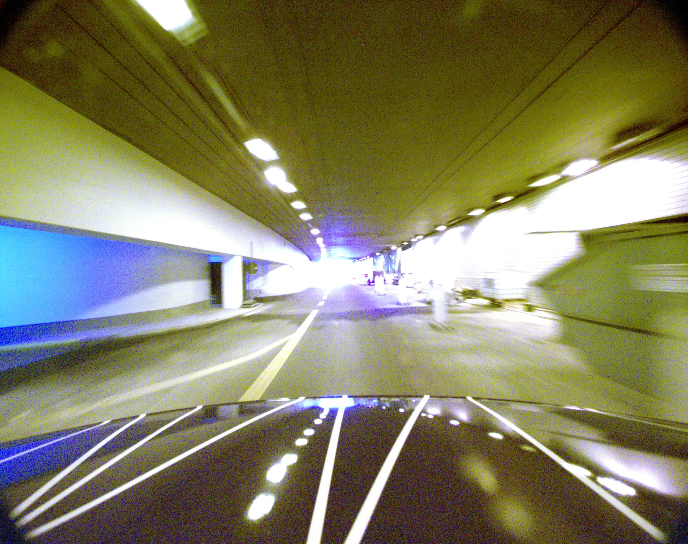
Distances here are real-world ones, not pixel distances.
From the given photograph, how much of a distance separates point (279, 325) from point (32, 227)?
222 inches

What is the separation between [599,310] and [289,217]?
36.2ft

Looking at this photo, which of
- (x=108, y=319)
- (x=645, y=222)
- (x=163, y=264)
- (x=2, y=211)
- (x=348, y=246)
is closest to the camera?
(x=2, y=211)

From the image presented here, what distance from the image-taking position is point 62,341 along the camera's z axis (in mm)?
6461

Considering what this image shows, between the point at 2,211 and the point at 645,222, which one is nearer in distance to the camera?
the point at 2,211

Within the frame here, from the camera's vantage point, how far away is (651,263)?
267cm

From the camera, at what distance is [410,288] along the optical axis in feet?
70.5

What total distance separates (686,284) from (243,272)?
12018 mm

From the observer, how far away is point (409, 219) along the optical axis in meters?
13.2

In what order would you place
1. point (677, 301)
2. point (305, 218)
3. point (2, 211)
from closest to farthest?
1. point (677, 301)
2. point (2, 211)
3. point (305, 218)

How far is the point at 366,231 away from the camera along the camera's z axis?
16858mm

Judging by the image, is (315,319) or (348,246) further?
(348,246)

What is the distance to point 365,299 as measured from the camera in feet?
48.0

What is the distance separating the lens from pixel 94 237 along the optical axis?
4.48 m

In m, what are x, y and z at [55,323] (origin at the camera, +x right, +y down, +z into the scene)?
(-7.76, 1.31, 6.47)

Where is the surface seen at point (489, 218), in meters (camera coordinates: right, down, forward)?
(7.04, -2.73, 11.78)

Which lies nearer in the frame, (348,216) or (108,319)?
(108,319)

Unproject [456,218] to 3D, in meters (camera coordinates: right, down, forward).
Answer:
(6.10, -3.06, 13.25)

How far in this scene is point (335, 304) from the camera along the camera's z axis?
41.3 ft

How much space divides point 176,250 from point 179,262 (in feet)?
9.29

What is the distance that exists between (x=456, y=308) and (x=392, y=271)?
21.0 m

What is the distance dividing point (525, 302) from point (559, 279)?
6.50m

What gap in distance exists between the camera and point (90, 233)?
14.5 ft
